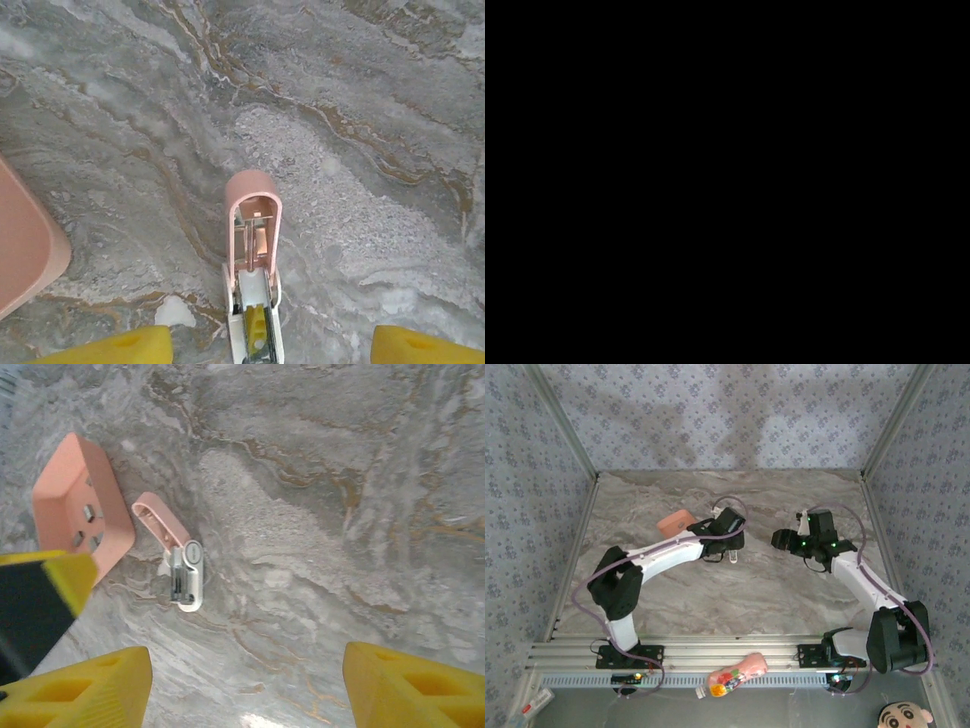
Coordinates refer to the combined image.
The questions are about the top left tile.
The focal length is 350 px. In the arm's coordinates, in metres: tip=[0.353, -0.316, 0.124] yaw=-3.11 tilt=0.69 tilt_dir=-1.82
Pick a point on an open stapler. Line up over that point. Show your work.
Open stapler: at (254, 298)
Where the gripper would land: (232, 317)
Gap right in the image ≈ 0.009 m
Gap up in the image ≈ 0.010 m
Image right, in the arm's axes = (cos(yaw), sin(yaw)) = (cos(-3.11), sin(-3.11)) = (-1.000, -0.032)
Image up, in the arm's axes = (-sin(yaw), cos(yaw)) = (0.032, -1.000)
Move = gap right × image right + gap up × image up = 0.009 × (-1.000, -0.032) + 0.010 × (0.032, -1.000) = (-0.009, -0.010) m
New position = tip + move = (0.353, -0.316) + (-0.009, -0.010) = (0.344, -0.326) m
Length of the move = √((-0.009)² + (-0.010)²) = 0.013 m
Lined up before the move (within 0.02 m)? 0.013 < 0.02, so yes
